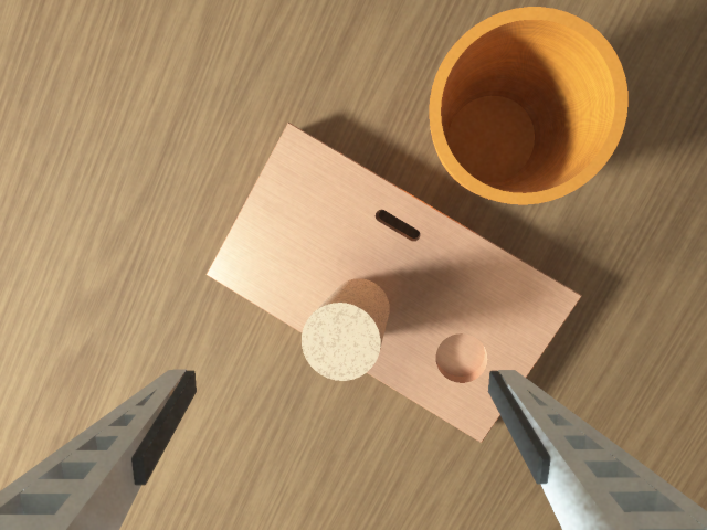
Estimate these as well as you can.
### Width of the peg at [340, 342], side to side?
About 28 mm

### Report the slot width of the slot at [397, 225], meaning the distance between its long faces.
About 6 mm

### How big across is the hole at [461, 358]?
About 23 mm

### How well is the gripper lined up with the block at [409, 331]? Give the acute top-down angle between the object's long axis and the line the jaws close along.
About 30 deg

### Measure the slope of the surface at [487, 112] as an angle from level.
About 0 deg

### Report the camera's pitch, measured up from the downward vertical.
About 10 deg

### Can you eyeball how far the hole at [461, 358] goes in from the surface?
About 9 mm

